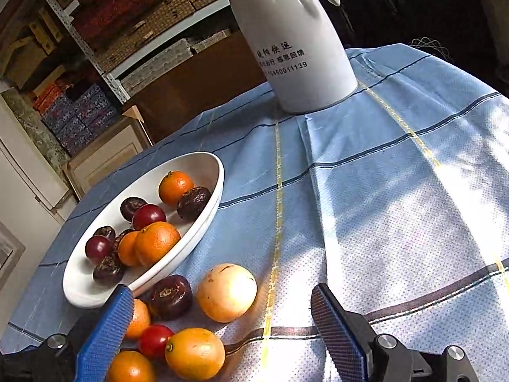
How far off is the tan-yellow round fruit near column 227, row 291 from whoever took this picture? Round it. That's 17 cm.
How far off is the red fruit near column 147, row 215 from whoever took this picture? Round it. That's 29 cm.
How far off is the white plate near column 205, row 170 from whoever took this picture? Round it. That's 35 cm.
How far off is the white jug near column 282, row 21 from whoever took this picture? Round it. That's 28 cm.
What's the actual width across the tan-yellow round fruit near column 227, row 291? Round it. About 4 cm.
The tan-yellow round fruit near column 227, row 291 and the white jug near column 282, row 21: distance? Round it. Around 34 cm, point to point.
